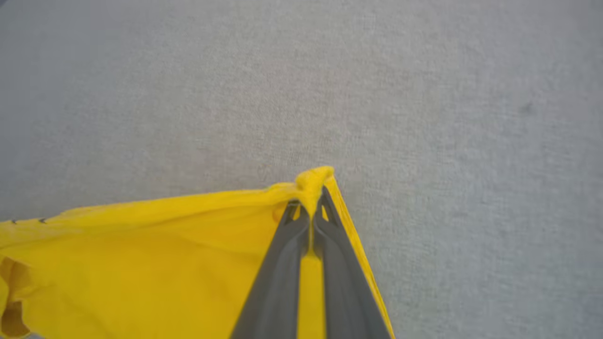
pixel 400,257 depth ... 161 millimetres
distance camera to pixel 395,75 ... 199 millimetres
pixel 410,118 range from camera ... 185 millimetres
